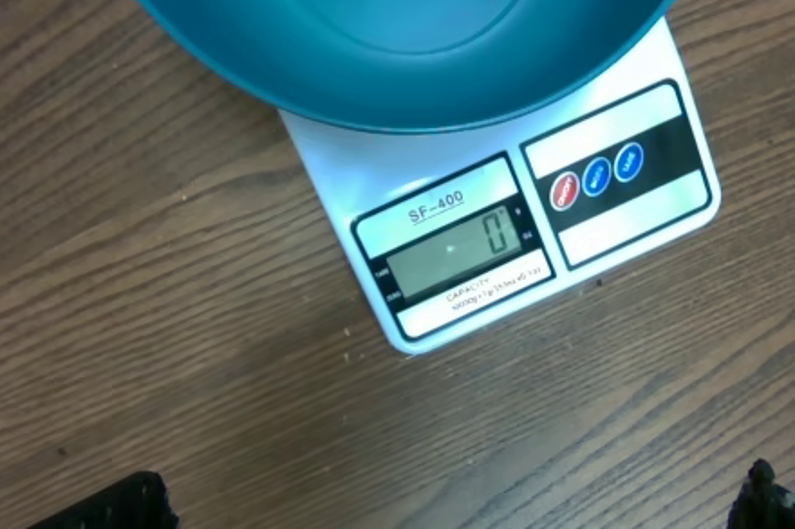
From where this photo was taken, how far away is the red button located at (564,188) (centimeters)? That's 23.5 cm.
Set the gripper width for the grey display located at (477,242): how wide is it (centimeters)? Just about 1.8 cm.
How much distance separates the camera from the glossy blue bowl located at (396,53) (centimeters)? Depth: 20.5 cm.
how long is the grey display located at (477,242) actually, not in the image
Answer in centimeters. around 5.1 cm
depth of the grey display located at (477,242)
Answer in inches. Estimated at 9.2 in.
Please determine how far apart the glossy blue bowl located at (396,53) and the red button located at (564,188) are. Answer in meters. Somewhere around 0.082 m.
